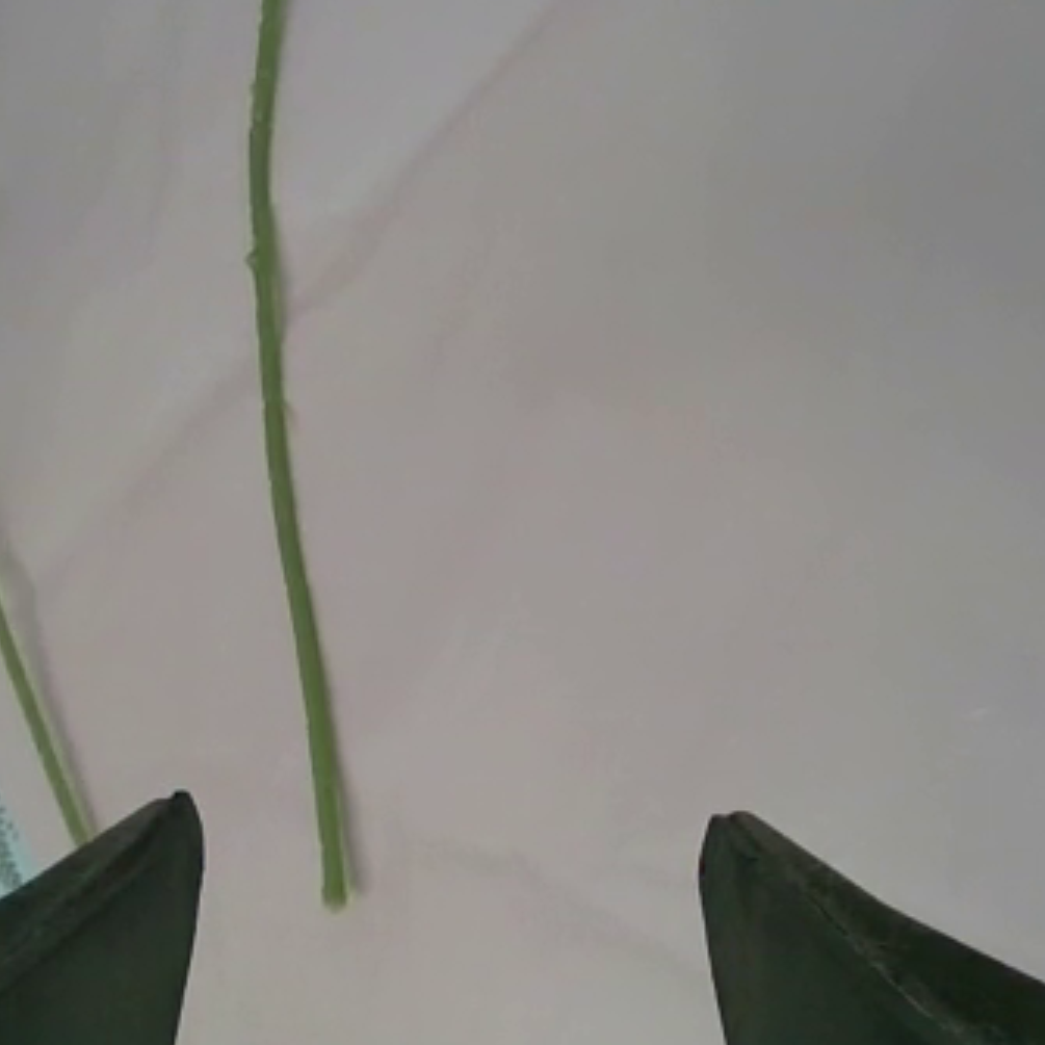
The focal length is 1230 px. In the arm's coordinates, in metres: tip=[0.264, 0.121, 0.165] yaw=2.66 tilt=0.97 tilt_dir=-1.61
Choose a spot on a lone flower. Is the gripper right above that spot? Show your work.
Lone flower: at (285, 463)
Where the gripper would land: (813, 744)
Error right in the image ≈ -0.150 m
Error up in the image ≈ 0.073 m
Image right, in the arm's axes = (cos(yaw), sin(yaw)) = (cos(2.66), sin(2.66)) = (-0.886, 0.463)
Image up, in the arm's axes = (-sin(yaw), cos(yaw)) = (-0.463, -0.886)
Move = error right × image right + error up × image up = -0.150 × (-0.886, 0.463) + 0.073 × (-0.463, -0.886) = (0.099, -0.134) m
New position = tip + move = (0.264, 0.121) + (0.099, -0.134) = (0.363, -0.013) m
Length of the move = √(0.099² + (-0.134)²) = 0.167 m
Lined up (within 0.02 m)? 0.167 ≥ 0.02, so no
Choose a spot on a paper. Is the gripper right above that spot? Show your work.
Paper: at (862, 400)
Where the gripper would land: (813, 744)
Error right in the image ≈ 0.010 m
Error up in the image ≈ 0.075 m
Image right, in the arm's axes = (cos(yaw), sin(yaw)) = (cos(2.66), sin(2.66)) = (-0.886, 0.463)
Image up, in the arm's axes = (-sin(yaw), cos(yaw)) = (-0.463, -0.886)
Move = error right × image right + error up × image up = 0.010 × (-0.886, 0.463) + 0.075 × (-0.463, -0.886) = (-0.044, -0.062) m
New position = tip + move = (0.264, 0.121) + (-0.044, -0.062) = (0.220, 0.059) m
Length of the move = √((-0.044)² + (-0.062)²) = 0.076 m
Lined up (within 0.02 m)? 0.076 ≥ 0.02, so no
